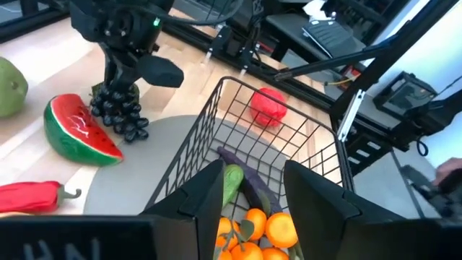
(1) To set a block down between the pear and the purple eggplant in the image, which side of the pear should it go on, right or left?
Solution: right
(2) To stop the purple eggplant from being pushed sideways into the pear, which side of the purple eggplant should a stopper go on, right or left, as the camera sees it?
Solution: left
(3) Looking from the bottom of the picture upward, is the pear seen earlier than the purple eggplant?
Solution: no
